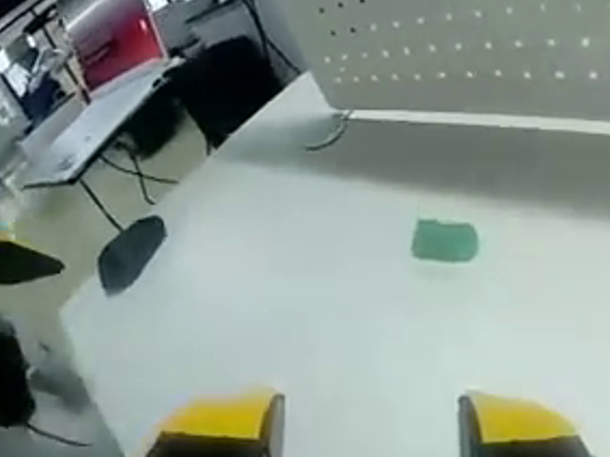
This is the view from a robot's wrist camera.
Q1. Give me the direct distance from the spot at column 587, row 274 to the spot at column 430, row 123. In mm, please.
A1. 226 mm

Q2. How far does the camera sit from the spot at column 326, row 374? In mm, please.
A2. 261 mm

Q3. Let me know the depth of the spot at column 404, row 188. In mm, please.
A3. 351 mm

